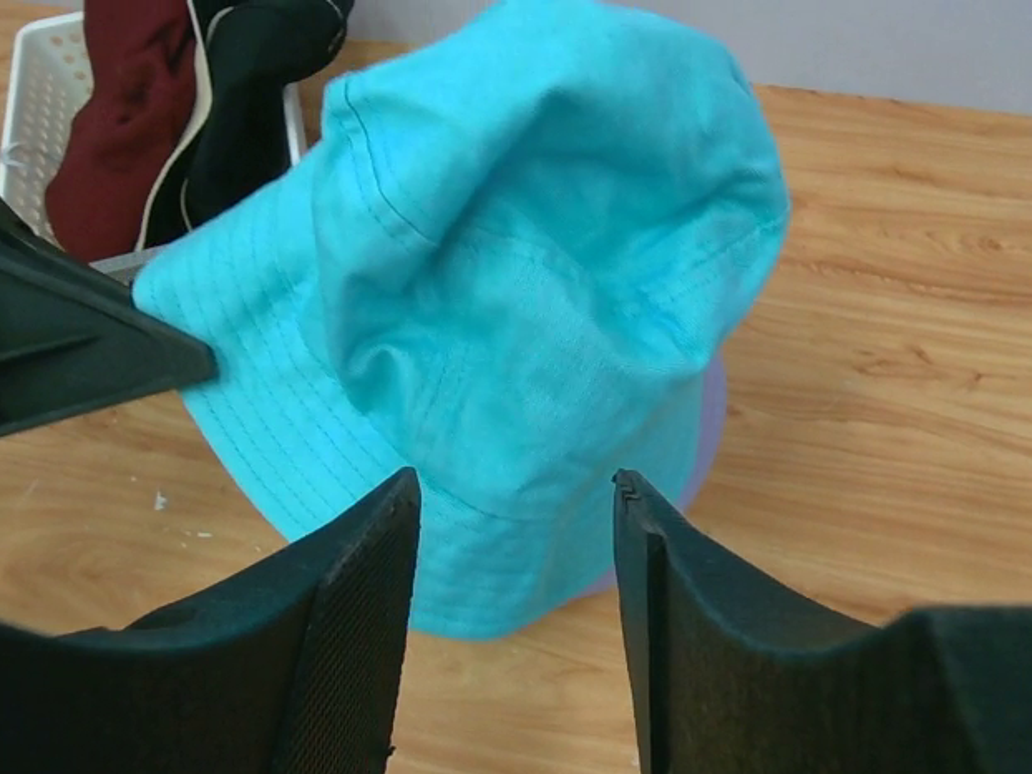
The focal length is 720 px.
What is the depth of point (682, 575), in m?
0.089
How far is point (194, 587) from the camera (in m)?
0.439
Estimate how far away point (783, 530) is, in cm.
44.0
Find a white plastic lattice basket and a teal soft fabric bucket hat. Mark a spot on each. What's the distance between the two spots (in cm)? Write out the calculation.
White plastic lattice basket: pixel (48, 90), depth: about 58.1 cm
Teal soft fabric bucket hat: pixel (468, 298), depth: about 19.8 cm
Offset across the image: about 44.8 cm
Depth offset = 58.1 - 19.8 = 38.3 cm
Straight-line distance = sqrt(offset across the image^2 + depth offset^2) = sqrt(44.8^2 + 38.3^2) = 58.9 cm
